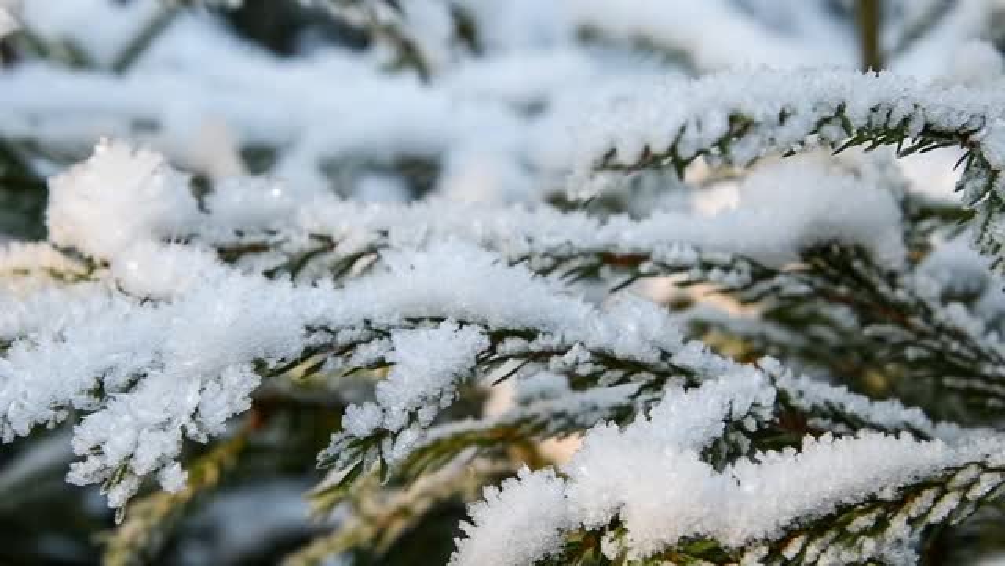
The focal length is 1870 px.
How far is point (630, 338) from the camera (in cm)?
46.8
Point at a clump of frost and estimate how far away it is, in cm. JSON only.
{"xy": [118, 202], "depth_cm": 51.2}
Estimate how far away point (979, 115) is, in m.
0.45
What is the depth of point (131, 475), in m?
0.41
